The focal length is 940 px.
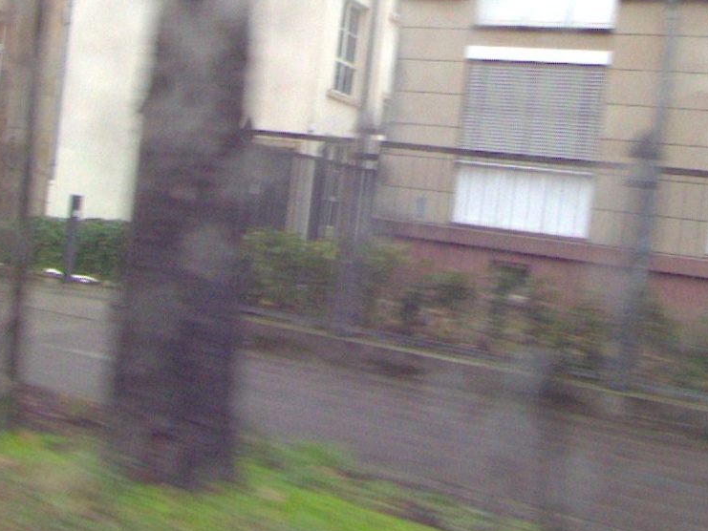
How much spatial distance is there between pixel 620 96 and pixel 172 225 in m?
10.3

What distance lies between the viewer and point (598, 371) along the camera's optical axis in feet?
26.8

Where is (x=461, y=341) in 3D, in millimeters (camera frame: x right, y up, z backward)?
(1119, -766, -9928)

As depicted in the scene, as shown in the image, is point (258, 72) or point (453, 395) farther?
point (453, 395)

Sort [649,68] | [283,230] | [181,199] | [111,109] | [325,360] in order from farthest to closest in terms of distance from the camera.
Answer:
1. [111,109]
2. [649,68]
3. [283,230]
4. [325,360]
5. [181,199]

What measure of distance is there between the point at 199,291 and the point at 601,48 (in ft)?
34.6

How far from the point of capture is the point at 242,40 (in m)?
4.29

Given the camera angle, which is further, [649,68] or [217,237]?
[649,68]

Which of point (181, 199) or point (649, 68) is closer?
point (181, 199)

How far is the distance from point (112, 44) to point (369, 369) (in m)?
13.5

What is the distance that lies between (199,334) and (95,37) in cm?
1624

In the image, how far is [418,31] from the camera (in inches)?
574

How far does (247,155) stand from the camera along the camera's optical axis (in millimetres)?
4406

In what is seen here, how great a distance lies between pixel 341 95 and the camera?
2317 centimetres

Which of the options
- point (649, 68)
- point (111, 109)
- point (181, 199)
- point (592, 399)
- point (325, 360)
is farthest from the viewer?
point (111, 109)

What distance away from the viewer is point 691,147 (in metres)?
12.9

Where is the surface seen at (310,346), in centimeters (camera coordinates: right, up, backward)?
(-40, -71, -868)

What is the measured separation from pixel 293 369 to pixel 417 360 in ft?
3.56

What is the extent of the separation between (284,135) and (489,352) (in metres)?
3.10

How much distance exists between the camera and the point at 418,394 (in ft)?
25.6

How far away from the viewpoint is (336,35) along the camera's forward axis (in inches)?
892

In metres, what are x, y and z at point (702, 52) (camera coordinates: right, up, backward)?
(4.76, 2.80, -12.79)

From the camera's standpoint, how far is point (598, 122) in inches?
530
